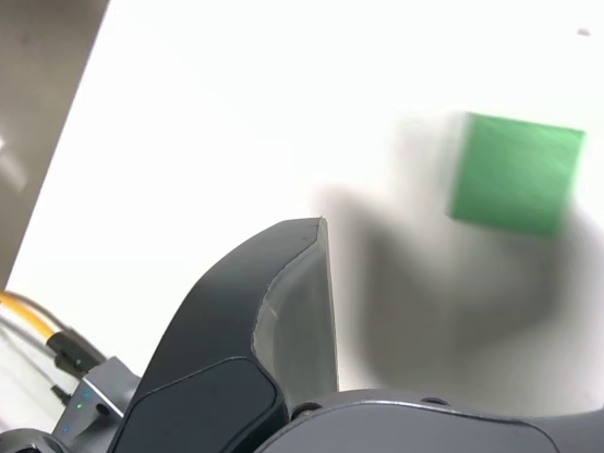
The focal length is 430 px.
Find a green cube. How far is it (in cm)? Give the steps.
Position in the image: (516, 171)
Endpoints: (459, 164), (570, 185)
Apparent span = sqrt((570 - 459)**2 + (185 - 164)**2) = 113 px
Actual span ~ 3.8 cm
Depth = focal length * actual span / apparent span = 430 * 3.8 / 113 = 14.5 cm
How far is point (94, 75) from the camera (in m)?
0.25
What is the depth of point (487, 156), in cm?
15.2
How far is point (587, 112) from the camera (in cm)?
17.1
